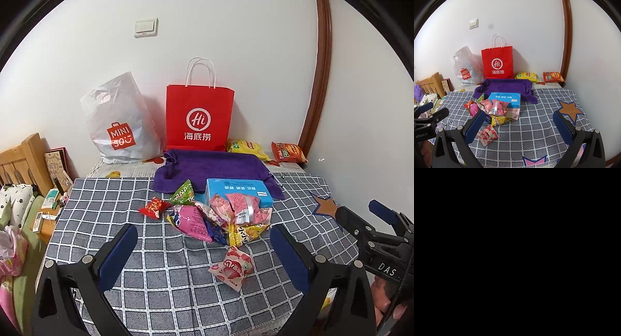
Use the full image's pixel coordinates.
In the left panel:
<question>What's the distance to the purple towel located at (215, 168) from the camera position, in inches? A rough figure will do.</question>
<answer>Around 22in.</answer>
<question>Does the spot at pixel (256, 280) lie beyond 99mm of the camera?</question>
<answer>Yes.</answer>
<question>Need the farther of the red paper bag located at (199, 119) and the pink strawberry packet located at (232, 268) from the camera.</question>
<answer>The red paper bag.</answer>
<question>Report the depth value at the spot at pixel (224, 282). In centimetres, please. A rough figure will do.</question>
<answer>Around 23cm.</answer>
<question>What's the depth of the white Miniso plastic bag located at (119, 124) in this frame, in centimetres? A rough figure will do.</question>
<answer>Around 44cm.</answer>
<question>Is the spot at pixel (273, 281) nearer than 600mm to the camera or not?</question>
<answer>Yes.</answer>
